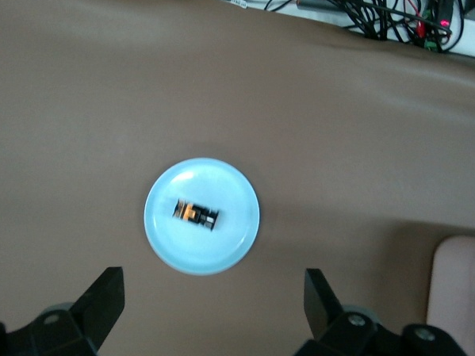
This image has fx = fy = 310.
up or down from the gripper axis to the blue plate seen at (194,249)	Down.
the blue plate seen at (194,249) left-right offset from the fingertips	0.054 m left.
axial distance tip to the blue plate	0.336 m.
